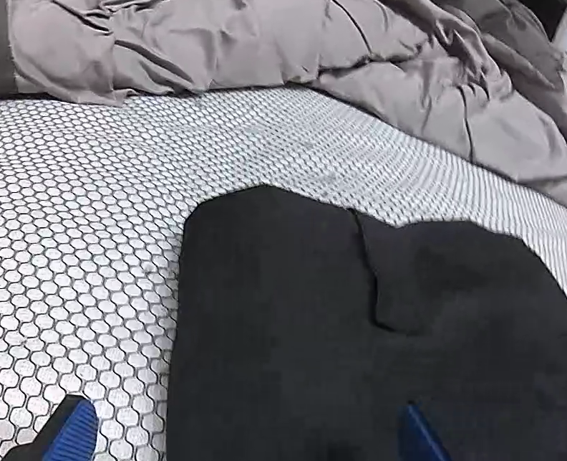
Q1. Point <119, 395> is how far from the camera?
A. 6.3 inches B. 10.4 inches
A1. A

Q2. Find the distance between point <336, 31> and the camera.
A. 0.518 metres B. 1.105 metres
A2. A

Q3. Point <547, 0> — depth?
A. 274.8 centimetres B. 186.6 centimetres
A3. A

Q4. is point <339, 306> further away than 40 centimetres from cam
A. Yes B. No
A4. B

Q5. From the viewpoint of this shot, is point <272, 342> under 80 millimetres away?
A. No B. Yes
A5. A

